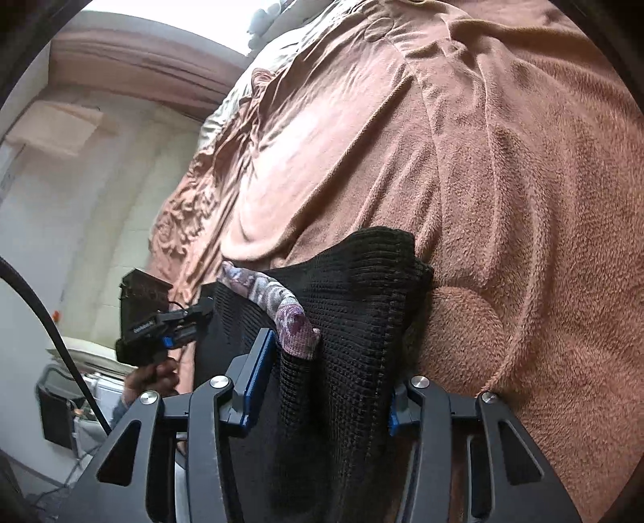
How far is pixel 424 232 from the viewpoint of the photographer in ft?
0.39

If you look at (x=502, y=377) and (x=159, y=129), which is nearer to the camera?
(x=502, y=377)

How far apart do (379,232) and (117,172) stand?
6.421ft

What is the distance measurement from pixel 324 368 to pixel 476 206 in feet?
0.34

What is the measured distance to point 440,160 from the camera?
0.12 meters

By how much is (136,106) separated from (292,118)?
1727 millimetres

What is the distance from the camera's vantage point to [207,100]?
124.1 centimetres

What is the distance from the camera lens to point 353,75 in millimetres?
242

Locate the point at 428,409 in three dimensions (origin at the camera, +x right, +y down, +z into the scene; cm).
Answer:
(3.6, 4.5, 6.9)

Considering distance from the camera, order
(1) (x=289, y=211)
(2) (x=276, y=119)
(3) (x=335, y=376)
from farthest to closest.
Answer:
(2) (x=276, y=119)
(1) (x=289, y=211)
(3) (x=335, y=376)

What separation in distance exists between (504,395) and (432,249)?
0.252 feet

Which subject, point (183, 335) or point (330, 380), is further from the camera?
point (183, 335)

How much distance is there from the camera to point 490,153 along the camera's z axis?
0.09 m

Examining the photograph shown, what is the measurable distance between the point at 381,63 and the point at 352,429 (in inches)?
13.03

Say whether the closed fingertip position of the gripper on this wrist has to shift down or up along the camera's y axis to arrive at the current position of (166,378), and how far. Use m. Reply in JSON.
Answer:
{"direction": "down", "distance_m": 0.100}

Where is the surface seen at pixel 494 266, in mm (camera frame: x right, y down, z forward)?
(73, -2, 86)

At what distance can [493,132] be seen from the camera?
0.298 feet

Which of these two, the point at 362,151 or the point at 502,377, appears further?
the point at 362,151

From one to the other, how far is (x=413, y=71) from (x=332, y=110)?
116mm

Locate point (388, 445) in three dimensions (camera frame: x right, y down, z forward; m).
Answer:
(0.029, 0.072, 0.083)

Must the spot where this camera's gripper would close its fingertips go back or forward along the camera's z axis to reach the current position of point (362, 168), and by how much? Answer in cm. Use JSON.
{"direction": "forward", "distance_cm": 5.7}

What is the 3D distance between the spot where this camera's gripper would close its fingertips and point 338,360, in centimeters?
2.7

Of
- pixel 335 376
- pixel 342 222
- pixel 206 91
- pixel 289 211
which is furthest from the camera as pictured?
pixel 206 91

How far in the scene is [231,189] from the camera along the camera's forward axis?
0.54m

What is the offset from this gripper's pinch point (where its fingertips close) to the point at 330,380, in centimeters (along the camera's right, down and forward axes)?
(0.4, 1.2, -2.4)

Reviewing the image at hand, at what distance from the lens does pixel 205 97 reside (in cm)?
122.0

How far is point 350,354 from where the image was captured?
0.325ft
